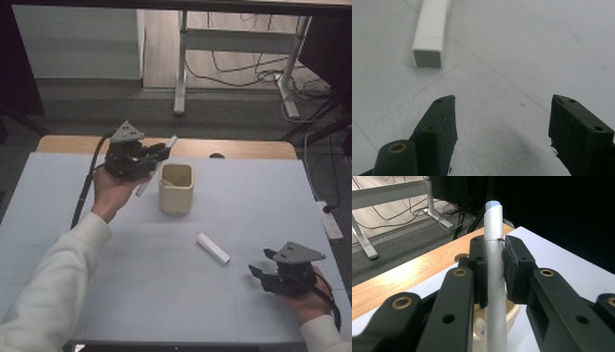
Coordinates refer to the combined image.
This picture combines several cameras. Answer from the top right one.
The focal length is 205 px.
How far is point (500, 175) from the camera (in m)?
0.113
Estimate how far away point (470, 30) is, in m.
0.174
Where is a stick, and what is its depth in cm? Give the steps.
Location: (432, 26)
Edge pixels: (416, 24), (445, 28)
Size in pixels = √((445 - 416)² + (28 - 24)²) = 29 px
Physical size ≈ 2.0 cm
Depth = focal length × physical size / size in pixels = 205 × 2.0 / 29 = 14.1 cm
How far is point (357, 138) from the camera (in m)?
0.115
